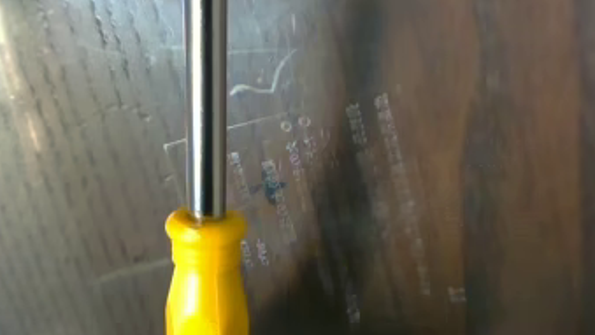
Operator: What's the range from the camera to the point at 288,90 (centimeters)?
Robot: 9.7
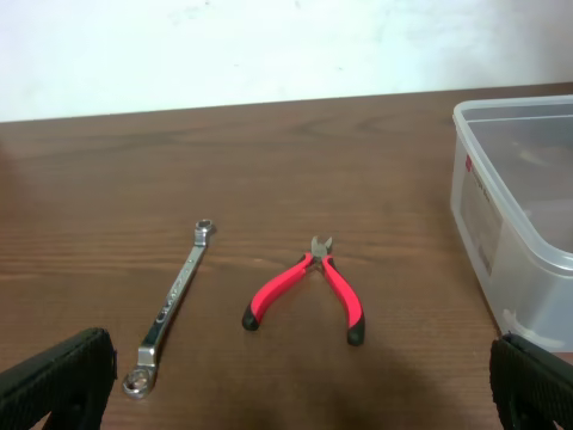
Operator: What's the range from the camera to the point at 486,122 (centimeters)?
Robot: 31.3
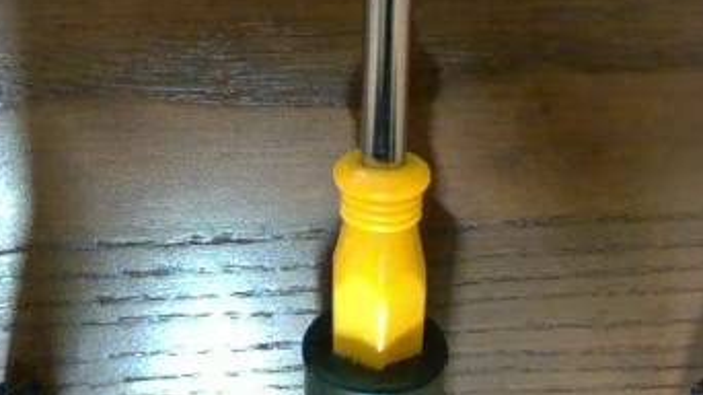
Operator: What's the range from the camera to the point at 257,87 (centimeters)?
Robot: 7.7
